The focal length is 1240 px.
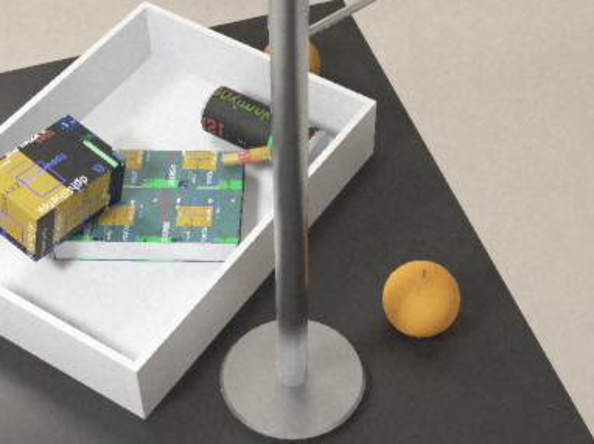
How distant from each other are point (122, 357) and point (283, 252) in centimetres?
19.0

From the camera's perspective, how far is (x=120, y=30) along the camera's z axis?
135.3 centimetres

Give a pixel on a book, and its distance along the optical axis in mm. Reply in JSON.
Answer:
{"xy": [167, 211], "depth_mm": 1231}

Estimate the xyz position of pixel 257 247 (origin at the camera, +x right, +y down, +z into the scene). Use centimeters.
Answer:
(-3.7, 2.4, 116.7)

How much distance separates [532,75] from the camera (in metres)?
2.767

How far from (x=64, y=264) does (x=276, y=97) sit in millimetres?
448

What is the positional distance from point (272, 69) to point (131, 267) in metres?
0.438

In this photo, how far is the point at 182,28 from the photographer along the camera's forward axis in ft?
4.479

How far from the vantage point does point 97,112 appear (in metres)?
1.370

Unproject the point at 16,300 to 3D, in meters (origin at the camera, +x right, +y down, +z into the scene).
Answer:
(-0.251, 0.070, 1.106)

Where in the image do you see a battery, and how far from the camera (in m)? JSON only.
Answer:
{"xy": [246, 157], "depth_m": 1.261}

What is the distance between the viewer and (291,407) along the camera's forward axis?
1.102 m

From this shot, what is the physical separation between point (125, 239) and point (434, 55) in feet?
5.649

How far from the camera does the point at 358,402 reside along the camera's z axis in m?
1.107

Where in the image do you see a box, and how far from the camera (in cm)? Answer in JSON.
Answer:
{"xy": [50, 187], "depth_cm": 115.3}

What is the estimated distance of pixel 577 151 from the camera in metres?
2.609

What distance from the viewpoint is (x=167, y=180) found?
125.9 centimetres

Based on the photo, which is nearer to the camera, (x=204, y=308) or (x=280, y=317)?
(x=280, y=317)
